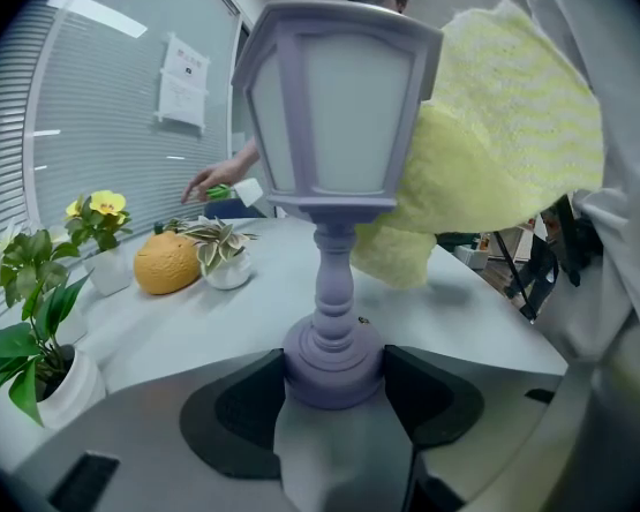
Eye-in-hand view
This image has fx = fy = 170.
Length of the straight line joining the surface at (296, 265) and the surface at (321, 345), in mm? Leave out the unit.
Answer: 176
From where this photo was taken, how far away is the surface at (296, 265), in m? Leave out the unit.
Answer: 0.262
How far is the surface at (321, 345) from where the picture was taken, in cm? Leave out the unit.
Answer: 9.3
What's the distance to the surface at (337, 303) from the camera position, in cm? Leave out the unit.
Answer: 9.6
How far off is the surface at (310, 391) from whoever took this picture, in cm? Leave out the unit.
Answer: 8.2
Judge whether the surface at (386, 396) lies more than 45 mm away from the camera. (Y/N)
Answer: Y
